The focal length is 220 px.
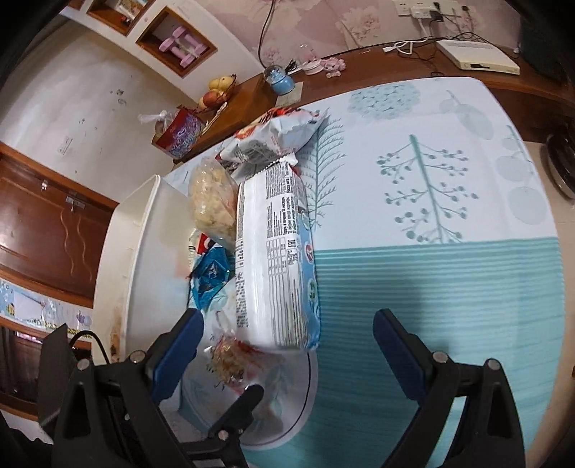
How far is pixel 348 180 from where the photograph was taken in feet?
0.604

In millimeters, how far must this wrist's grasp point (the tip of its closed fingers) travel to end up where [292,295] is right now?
10

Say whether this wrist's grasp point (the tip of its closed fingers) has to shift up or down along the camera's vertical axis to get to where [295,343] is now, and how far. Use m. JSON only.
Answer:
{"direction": "down", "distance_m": 0.023}

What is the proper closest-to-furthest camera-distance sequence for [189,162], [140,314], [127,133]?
[140,314] < [189,162] < [127,133]

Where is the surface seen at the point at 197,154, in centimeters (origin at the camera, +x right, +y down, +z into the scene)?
(-42.1, -43.6, 89.8)

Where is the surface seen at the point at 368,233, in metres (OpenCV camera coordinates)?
(0.062, -0.011, 0.162)

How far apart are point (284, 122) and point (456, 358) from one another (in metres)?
0.232

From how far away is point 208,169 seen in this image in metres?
0.173

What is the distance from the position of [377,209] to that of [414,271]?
5.7cm

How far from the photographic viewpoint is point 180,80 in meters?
0.824

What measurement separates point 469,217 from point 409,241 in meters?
0.054

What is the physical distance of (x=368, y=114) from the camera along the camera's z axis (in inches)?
7.59

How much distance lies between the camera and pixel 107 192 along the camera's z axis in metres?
1.359

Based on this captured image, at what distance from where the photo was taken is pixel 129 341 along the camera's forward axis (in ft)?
0.560

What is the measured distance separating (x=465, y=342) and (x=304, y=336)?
0.111 meters

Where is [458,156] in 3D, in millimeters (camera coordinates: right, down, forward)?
(144, -77, 132)

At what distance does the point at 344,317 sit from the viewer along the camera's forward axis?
15.2 centimetres

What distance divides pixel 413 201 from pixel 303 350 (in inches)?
5.31

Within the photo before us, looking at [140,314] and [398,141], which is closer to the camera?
[398,141]

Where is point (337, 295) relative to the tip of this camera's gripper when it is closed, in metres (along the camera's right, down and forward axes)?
(0.036, 0.000, 0.031)

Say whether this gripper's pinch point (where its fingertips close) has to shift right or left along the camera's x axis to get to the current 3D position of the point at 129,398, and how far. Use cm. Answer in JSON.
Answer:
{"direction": "left", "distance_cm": 4.9}

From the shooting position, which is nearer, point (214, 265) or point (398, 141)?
point (398, 141)

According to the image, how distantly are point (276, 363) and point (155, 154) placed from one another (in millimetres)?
2298

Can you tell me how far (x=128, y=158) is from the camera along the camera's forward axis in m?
1.497

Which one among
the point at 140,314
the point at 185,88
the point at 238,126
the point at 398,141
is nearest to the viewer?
the point at 398,141

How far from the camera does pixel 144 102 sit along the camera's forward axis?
1.519 m
